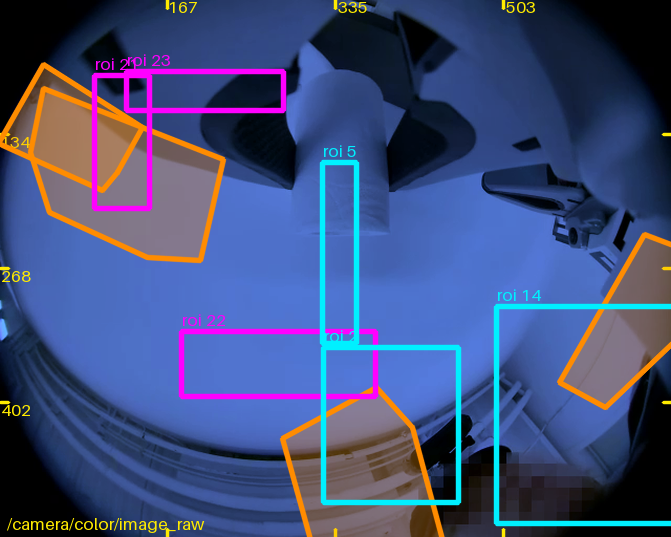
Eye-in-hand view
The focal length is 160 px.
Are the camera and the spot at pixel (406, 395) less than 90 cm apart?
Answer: yes
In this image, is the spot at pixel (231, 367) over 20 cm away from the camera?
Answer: yes
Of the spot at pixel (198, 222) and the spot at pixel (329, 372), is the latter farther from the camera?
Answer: yes
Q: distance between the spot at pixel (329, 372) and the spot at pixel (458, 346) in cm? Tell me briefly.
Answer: About 49.5 cm.
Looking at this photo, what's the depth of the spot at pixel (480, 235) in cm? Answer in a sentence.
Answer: That's 29.2 cm.
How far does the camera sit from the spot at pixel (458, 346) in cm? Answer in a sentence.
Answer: The depth is 46.9 cm.
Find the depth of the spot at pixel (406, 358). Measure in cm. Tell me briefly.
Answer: Estimated at 39.1 cm.
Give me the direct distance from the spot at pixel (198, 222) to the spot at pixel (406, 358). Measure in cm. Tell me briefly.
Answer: Close to 54.5 cm.
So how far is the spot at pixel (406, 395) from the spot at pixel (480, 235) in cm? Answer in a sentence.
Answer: My estimate is 65.0 cm.
